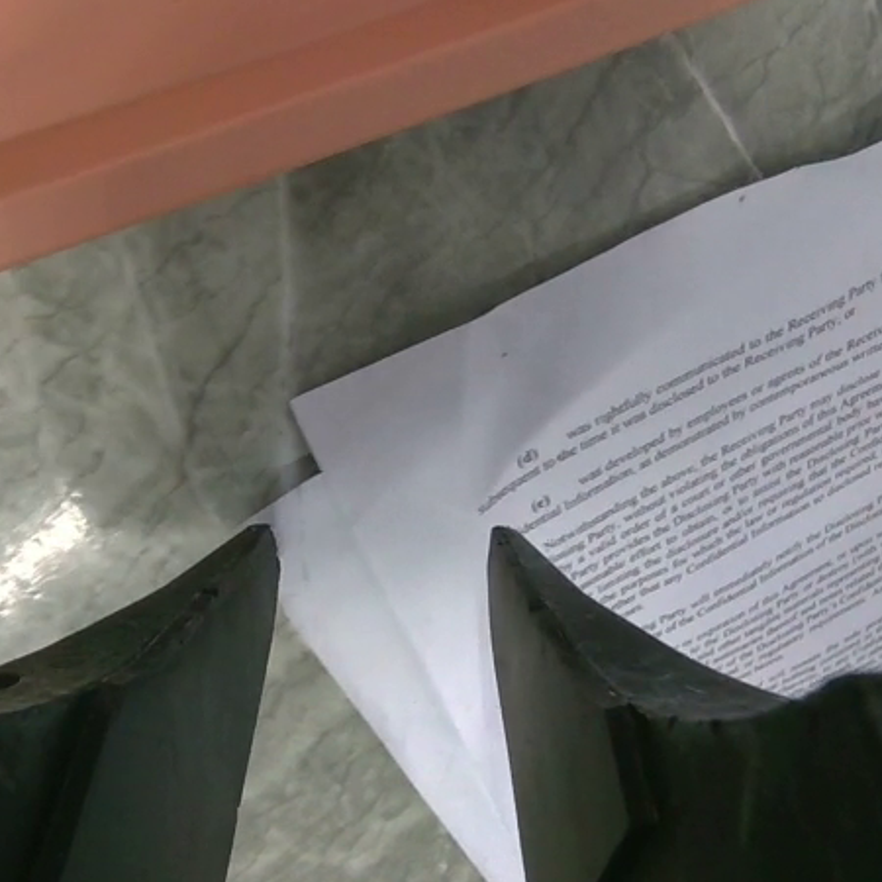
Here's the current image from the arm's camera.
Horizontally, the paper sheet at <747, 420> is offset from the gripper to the right.
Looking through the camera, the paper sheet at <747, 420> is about 18 centimeters away.
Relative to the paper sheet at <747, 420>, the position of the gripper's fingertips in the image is lower.
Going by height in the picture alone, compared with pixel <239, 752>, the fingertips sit higher.
